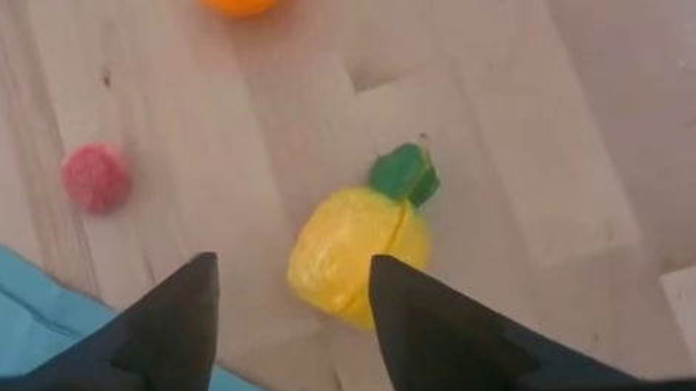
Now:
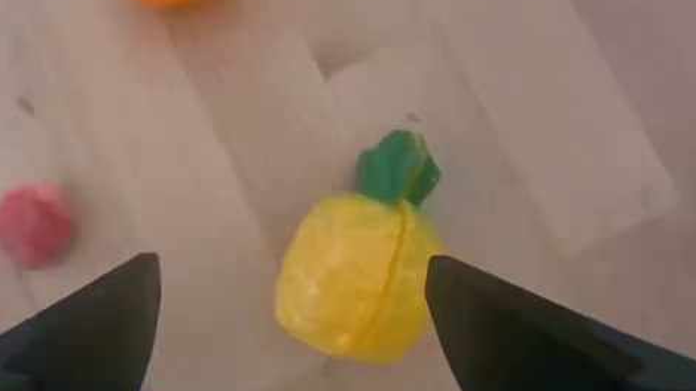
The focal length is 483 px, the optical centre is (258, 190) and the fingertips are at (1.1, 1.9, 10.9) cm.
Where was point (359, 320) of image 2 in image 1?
[354, 285]
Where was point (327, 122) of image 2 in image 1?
[352, 129]
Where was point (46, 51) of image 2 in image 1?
[129, 37]
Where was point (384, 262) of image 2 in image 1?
[381, 243]
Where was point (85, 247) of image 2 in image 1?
[136, 202]
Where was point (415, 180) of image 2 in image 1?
[416, 184]
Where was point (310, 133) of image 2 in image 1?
[336, 136]
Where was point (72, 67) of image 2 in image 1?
[147, 54]
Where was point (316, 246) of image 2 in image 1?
[328, 224]
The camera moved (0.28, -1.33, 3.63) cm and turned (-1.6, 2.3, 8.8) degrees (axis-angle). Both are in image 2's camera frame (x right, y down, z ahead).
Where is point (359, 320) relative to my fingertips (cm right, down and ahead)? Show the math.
Same point in image 1: (354, 285)
Lens distortion: small
Without the rotation = (354, 285) rotated by (1.6, -2.3, -8.8) degrees = (346, 256)
Disparity in y = 256 − 320 = -64 px
Pixels from centre = 256 − 190 = 66 px
Depth = (focal length × move down − pixels from centre × move ahead) ÷ disparity = (483 × (-1.33) − 66 × 3.63) ÷ (-64) = (-642.39 − 239.58) ÷ (-64) = -881.97 ÷ (-64) = 13.8 cm
Right of the camera = (x − centre x) × depth ÷ focal length = (359 − 258) × 13.8 ÷ 483 = 2.9 cm
Down from the camera = (y − centre y) × depth ÷ focal length = (320 − 190) × 13.8 ÷ 483 = 3.7 cm
Offset = (right, down, depth) − fingertips = (2.9, 3.7, 13.8) − (1.1, 1.9, 10.9) = (1.8, 1.8, 2.9) cm
Would the fingertips close on that exact spot? no
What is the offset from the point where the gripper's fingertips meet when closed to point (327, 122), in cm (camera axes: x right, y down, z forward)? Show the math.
Same point in image 1: (352, 129)
Lens distortion: small
Without the rotation = (352, 129) rotated by (1.6, -2.3, -8.8) degrees = (321, 104)
Disparity in y = 104 − 122 = -18 px
Pixels from centre = 104 − 190 = -86 px
Depth = (focal length × move down − pixels from centre × move ahead) ÷ disparity = (483 × (-1.33) − (-86) × 3.63) ÷ (-18) = (-642.39 − (-312.18)) ÷ (-18) = -330.21 ÷ (-18) = 18.3 cm
Right of the camera = (x − centre x) × depth ÷ focal length = (327 − 258) × 18.3 ÷ 483 = 2.6 cm
Down from the camera = (y − centre y) × depth ÷ focal length = (122 − 190) × 18.3 ÷ 483 = -2.6 cm
Offset = (right, down, depth) − fingertips = (2.6, -2.6, 18.3) − (1.1, 1.9, 10.9) = (1.5, -4.5, 7.4) cm
Would the fingertips close on that exact spot? no
